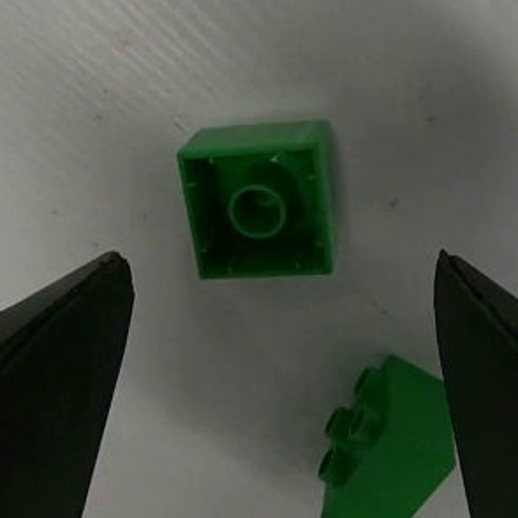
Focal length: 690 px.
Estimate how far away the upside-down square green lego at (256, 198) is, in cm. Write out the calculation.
True size ≈ 3.4 cm
Endpoints: (253, 125), (261, 275)
Apparent size = √((261 − 253)² + (275 − 125)²) = 150 px
Distance = focal length × true size / apparent size = 690 × 3.4 / 150 = 15.6 cm
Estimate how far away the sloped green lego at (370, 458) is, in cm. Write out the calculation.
True size ≈ 3.3 cm
Endpoints: (328, 422), (423, 503)
Apparent size = √((423 − 328)² + (503 − 422)²) = 125 px
Distance = focal length × true size / apparent size = 690 × 3.3 / 125 = 18.2 cm
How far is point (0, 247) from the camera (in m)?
0.19
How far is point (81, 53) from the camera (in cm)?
17.0
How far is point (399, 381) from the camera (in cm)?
18.2
